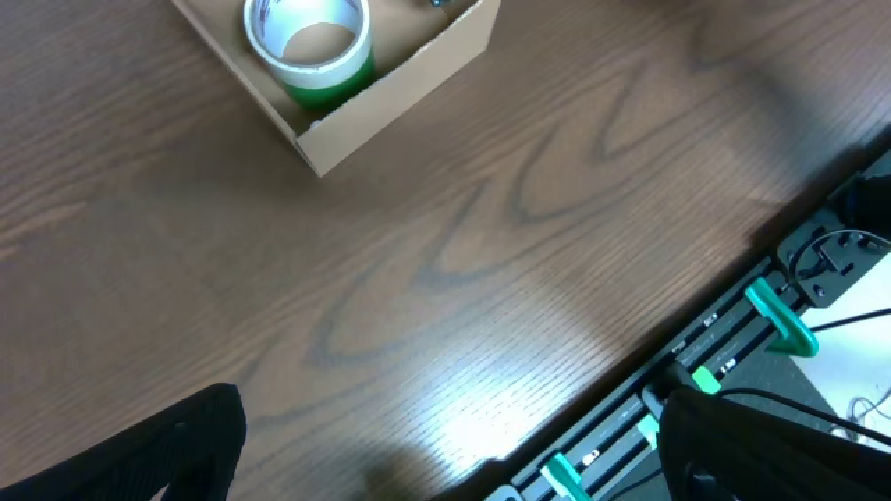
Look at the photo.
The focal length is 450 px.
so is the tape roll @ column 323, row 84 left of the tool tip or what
yes
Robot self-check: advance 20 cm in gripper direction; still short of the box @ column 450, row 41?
yes
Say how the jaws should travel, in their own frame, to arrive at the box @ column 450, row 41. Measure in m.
right 0.001 m, then up 0.065 m, then forward 0.300 m
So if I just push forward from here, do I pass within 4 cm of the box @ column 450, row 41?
no
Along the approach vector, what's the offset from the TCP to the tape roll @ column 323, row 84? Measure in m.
0.287 m
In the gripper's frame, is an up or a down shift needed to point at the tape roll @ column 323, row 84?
up
